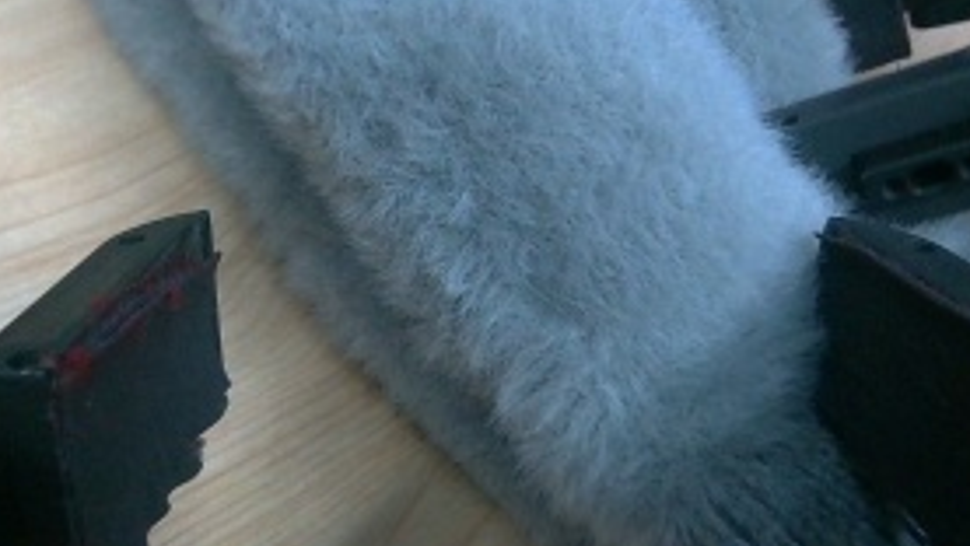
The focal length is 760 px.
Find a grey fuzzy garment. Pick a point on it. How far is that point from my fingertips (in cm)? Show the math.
Where the fingertips would meet: at (506, 285), depth ≈ 11.4 cm
Grey fuzzy garment: at (463, 40), depth ≈ 11.7 cm
Forward = object depth - fingertip depth = 11.7 - 11.4 = 0.3 cm
Right of the fingertips ≈ -0.6 cm
Down from the fingertips ≈ -3.7 cm
Distance = √(forward² + right² + down²) = √(0.3² + (-0.6)² + (-3.7)²) = 3.8 cm
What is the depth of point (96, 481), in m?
0.068
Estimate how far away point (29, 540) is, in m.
0.066
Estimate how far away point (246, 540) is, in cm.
11.6
